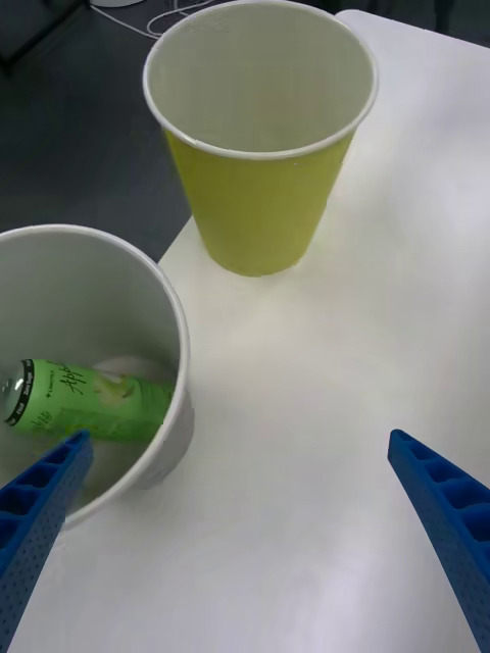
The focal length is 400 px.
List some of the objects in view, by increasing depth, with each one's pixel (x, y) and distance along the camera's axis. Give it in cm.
green soda can: [42, 396]; 31.8 cm
white bucket: [82, 296]; 36.4 cm
yellow bucket: [259, 105]; 48.0 cm
white cable: [176, 10]; 199.3 cm

